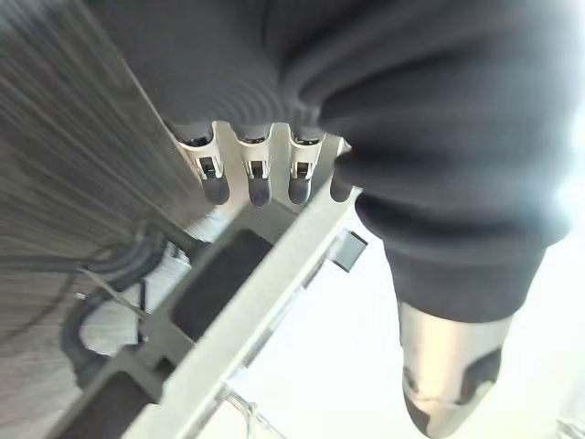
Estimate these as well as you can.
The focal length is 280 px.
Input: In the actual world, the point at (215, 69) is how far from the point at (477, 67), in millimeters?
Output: 58
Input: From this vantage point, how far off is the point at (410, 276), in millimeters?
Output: 90
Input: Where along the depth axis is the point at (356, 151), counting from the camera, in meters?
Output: 0.071
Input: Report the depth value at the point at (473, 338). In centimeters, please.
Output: 15.1
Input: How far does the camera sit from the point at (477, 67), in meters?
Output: 0.048
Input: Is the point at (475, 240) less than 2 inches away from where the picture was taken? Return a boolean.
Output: False
